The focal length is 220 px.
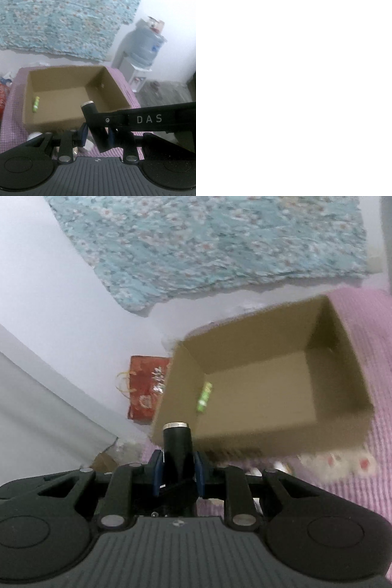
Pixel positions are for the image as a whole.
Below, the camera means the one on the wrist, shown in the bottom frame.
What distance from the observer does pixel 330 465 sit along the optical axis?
0.270 m

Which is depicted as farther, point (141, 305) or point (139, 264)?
point (141, 305)

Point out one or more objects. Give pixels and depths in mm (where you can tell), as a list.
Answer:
- red bag (146,389): 924 mm
- similar black silver-capped post (178,440): 142 mm
- purple mat (377,365)
- floral blue cloth (211,241): 769 mm
- open cardboard box (256,401): 403 mm

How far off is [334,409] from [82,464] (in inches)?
49.74

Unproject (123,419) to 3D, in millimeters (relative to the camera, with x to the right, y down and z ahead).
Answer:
(-348, 130, 1041)

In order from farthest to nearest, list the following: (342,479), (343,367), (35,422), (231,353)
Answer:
(35,422)
(231,353)
(343,367)
(342,479)

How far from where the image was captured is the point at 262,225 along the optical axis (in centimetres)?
65.9

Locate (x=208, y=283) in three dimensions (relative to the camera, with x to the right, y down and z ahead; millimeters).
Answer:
(66, -501, 952)

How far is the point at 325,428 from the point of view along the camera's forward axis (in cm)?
22.4

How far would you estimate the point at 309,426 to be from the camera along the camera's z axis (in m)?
0.222

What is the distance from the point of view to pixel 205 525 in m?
0.054

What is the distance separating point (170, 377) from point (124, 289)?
88.7 cm

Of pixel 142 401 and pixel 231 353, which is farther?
pixel 142 401

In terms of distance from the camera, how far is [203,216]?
0.676m

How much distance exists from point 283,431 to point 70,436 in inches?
46.56

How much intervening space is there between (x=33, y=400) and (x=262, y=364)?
108.9 centimetres

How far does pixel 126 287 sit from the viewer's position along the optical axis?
104.0 centimetres

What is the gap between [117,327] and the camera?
1.043 meters
